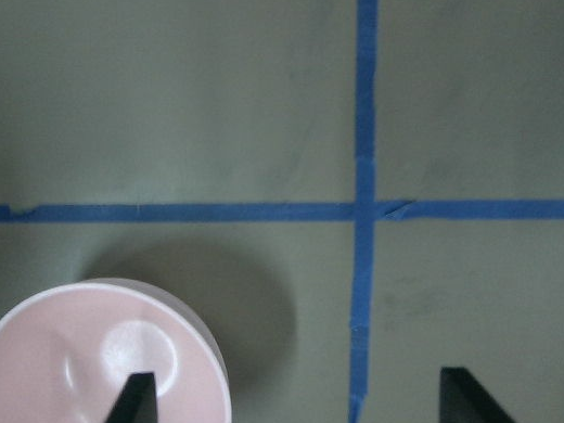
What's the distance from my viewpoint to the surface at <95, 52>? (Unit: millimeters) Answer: Roughly 250 mm.
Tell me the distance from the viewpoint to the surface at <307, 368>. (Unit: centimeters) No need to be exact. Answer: I'd estimate 28 cm.
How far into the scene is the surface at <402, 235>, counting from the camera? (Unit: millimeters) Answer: Maybe 262 mm.
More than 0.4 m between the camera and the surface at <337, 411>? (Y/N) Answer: N
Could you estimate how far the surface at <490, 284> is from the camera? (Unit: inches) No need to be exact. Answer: The surface at <490, 284> sits about 10 in away.
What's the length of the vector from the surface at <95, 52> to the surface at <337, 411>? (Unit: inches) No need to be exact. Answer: Looks like 9 in.
